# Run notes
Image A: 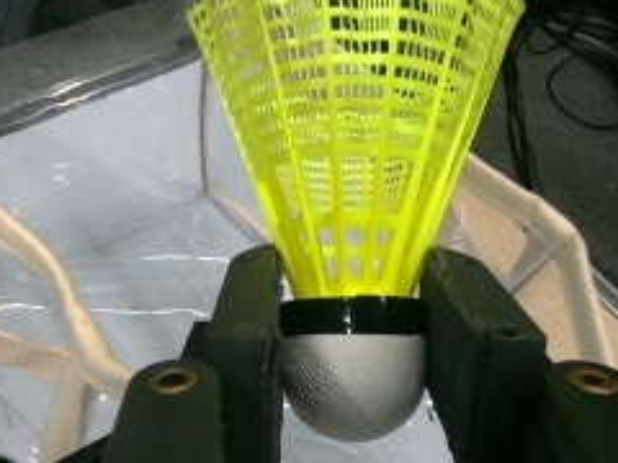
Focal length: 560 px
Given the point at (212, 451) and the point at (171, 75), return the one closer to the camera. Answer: point at (212, 451)
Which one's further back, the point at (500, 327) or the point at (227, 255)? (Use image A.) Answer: point at (227, 255)
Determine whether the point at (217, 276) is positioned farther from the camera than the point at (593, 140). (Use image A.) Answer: No
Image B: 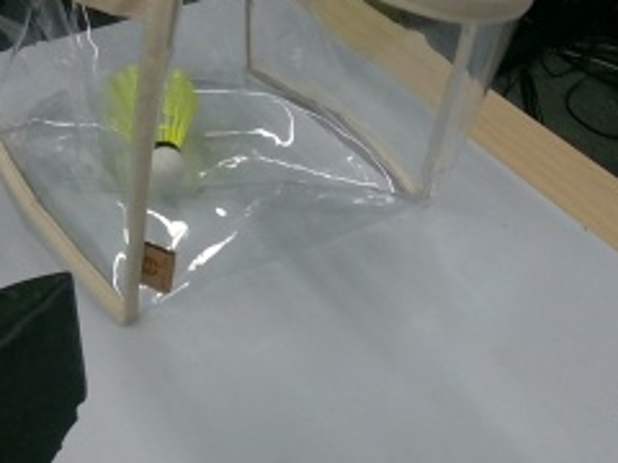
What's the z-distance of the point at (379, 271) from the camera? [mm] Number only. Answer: 359
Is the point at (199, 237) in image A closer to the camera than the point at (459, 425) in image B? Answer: No
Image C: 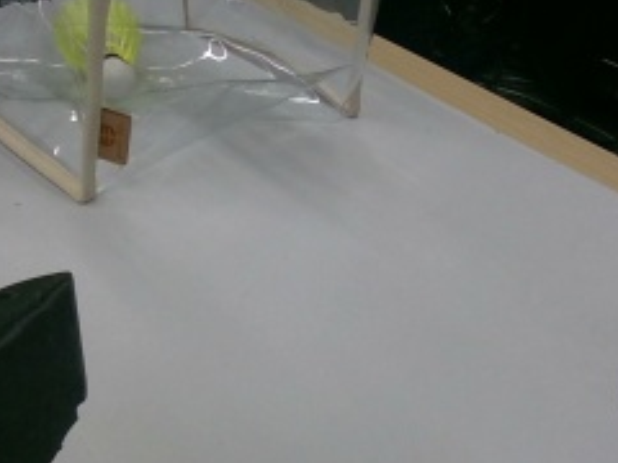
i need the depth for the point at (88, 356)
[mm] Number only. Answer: 257
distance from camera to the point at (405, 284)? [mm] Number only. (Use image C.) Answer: 316
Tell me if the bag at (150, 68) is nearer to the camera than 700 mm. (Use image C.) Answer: Yes
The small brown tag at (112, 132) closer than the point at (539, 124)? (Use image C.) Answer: Yes
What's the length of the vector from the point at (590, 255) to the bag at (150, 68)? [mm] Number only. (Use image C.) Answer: 355
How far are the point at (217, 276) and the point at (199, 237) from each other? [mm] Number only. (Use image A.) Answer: 33
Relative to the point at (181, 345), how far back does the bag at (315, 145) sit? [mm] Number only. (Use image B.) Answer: 118
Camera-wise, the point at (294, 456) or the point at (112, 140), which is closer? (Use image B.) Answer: point at (294, 456)
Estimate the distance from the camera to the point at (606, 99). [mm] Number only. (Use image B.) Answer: 1622
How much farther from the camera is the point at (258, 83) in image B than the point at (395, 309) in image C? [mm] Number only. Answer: 172
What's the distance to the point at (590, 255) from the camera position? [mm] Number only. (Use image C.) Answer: 352
